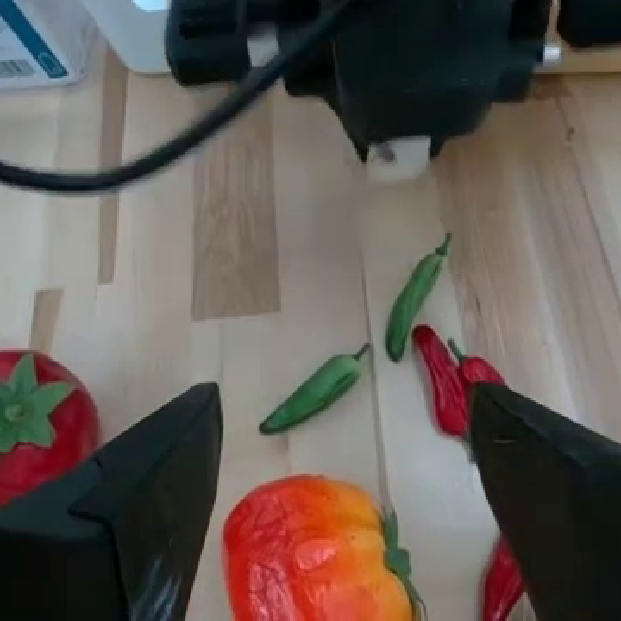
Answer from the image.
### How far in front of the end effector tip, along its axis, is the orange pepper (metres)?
0.042 m

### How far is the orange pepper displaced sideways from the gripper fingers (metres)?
left: 0.005 m

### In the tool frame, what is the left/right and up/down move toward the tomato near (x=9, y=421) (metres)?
left: 0.122 m / down: 0.058 m

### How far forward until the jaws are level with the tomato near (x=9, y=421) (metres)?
0.090 m

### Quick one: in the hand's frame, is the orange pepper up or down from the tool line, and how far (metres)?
down: 0.080 m

